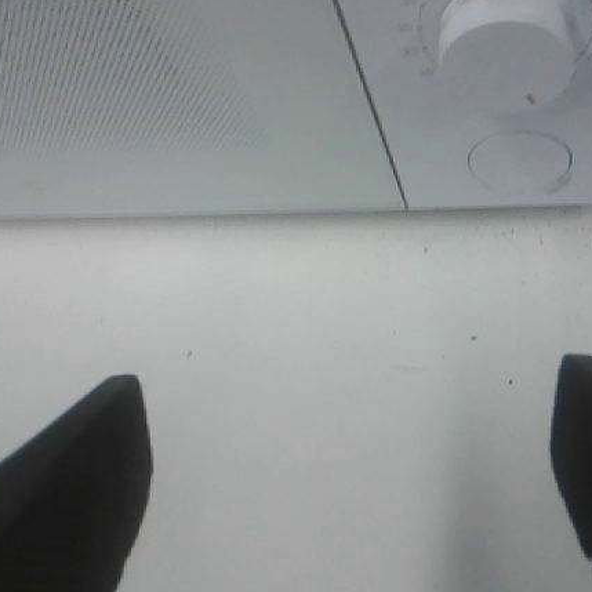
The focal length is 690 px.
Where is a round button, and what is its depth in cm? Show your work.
Location: (520, 162)
Opposite edges: (468, 164), (569, 164)
Apparent span = 569 − 468 = 101 px
Actual span ≈ 3.4 cm
Distance from the camera = focal length × actual span ÷ apparent span = 690 × 3.4 ÷ 101 = 23.2 cm
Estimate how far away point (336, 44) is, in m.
0.208
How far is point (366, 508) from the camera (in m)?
0.225
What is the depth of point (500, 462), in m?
0.225
